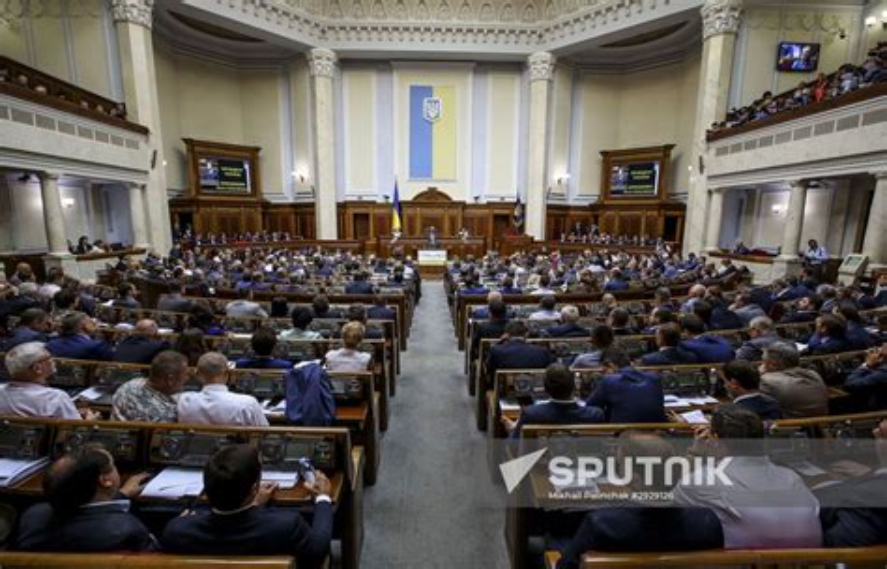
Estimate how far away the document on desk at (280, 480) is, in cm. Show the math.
Endpoints: (261, 478), (299, 480)
Real span ≈ 18.1 cm
Apparent span = √((299 − 261)² + (480 − 478)²) = 38 px
Focal length ≈ 430 px
Depth = focal length × real span / apparent span = 430 × 18.1 / 38 = 204.8 cm
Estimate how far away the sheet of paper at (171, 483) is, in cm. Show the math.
Endpoints: (144, 486), (203, 486)
Real span ≈ 27.8 cm
Apparent span = 203 − 144 = 59 px
Depth = focal length × real span / apparent span = 430 × 27.8 / 59 = 202.6 cm
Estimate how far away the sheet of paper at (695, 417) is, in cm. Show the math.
Endpoints: (679, 416), (707, 417)
Real span ≈ 18.3 cm
Apparent span = √((707 − 679)² + (417 − 416)²) = 28 px
Depth = focal length × real span / apparent span = 430 × 18.3 / 28 = 281.0 cm
